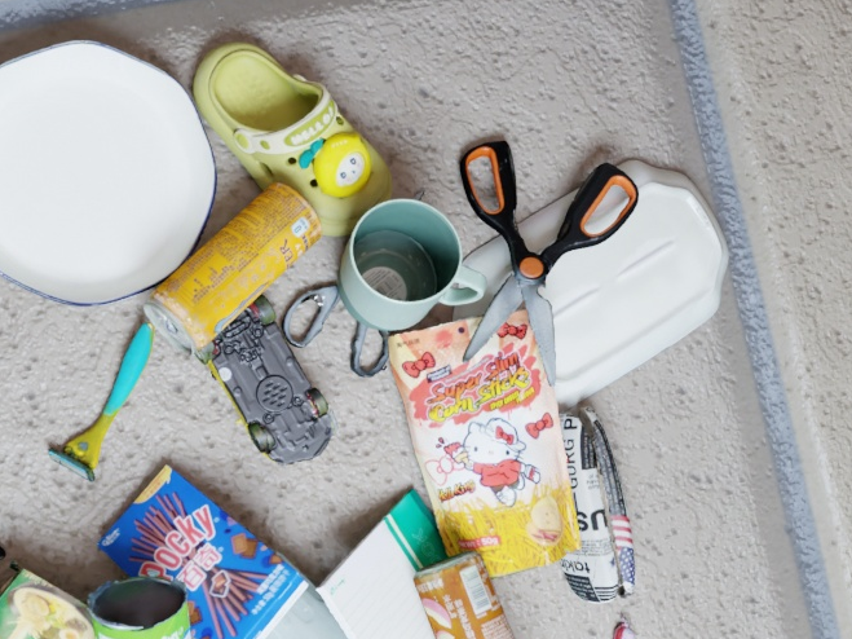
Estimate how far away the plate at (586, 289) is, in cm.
101.2
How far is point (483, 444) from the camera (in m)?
0.93
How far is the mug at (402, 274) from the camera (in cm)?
92.5
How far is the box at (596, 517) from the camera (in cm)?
99.0
